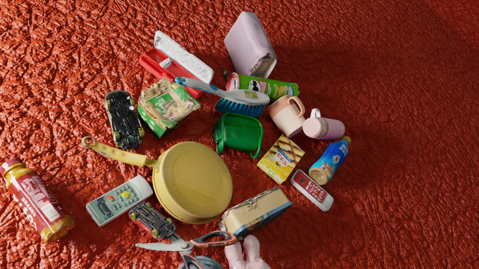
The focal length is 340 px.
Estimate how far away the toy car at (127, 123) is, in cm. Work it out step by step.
Opposite edges: (117, 90), (132, 149)
Real size ≈ 14.8 cm
Apparent size = sqrt((132 - 117)^2 + (149 - 90)^2) = 61 px
Depth = focal length * real size / apparent size = 340 * 14.8 / 61 = 82.5 cm
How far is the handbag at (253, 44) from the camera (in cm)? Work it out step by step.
Opposite edges: (239, 15), (267, 78)
Real size ≈ 21.9 cm
Apparent size = sqrt((267 - 239)^2 + (78 - 15)^2) = 69 px
Depth = focal length * real size / apparent size = 340 * 21.9 / 69 = 107.9 cm
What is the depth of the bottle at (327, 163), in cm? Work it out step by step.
Opposite edges: (350, 138), (314, 180)
Real size ≈ 16.9 cm
Apparent size = sqrt((350 - 314)^2 + (180 - 138)^2) = 55 px
Depth = focal length * real size / apparent size = 340 * 16.9 / 55 = 104.5 cm
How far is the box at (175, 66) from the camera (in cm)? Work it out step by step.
Opposite edges: (146, 51), (203, 93)
Real size ≈ 19.7 cm
Apparent size = sqrt((203 - 146)^2 + (93 - 51)^2) = 71 px
Depth = focal length * real size / apparent size = 340 * 19.7 / 71 = 94.3 cm
